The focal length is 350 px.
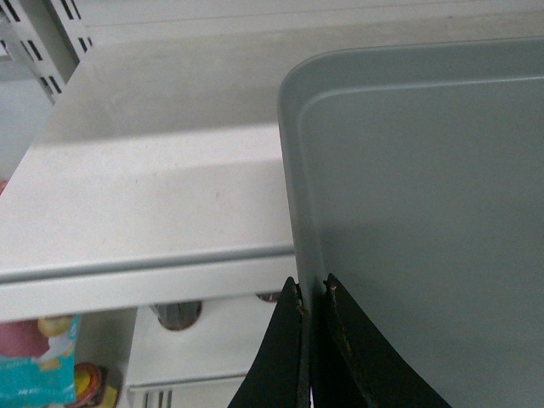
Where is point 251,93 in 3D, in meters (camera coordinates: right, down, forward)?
(-0.028, -0.124, 0.363)

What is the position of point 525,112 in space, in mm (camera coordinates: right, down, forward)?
(109, -43, 149)

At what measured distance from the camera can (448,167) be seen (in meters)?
0.13

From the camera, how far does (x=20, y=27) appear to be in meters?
0.44

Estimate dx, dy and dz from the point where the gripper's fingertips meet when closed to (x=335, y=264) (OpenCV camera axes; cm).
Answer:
(1.0, -0.5, 1.0)

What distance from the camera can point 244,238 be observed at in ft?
0.78

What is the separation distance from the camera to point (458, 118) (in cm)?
14.6

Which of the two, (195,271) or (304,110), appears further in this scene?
(195,271)

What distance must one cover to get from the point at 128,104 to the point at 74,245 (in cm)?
18.3

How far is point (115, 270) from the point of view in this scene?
23.3cm

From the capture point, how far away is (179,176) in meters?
0.28

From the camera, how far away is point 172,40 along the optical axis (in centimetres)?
45.7

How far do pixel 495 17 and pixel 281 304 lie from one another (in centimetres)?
56.9

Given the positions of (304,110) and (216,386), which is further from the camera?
(216,386)

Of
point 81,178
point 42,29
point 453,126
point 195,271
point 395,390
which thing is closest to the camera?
point 395,390

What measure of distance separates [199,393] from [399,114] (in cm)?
46.8

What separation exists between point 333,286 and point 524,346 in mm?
58

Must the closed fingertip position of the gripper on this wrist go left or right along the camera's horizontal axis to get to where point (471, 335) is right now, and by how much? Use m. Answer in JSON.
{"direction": "right", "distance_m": 0.047}

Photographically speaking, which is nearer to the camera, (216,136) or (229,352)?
(216,136)

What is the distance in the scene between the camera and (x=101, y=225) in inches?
9.88

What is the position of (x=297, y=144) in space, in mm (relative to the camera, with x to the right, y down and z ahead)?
(8, -27, 138)

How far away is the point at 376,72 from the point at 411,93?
19 mm

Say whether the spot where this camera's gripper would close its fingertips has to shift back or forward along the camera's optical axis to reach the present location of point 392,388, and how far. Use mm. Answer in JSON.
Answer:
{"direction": "back", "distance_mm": 39}

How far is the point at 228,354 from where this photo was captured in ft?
1.58

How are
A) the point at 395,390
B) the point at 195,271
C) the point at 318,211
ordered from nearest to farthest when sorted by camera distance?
the point at 395,390, the point at 318,211, the point at 195,271

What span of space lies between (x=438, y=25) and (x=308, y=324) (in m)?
0.52

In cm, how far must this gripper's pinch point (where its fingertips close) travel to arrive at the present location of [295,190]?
3.5
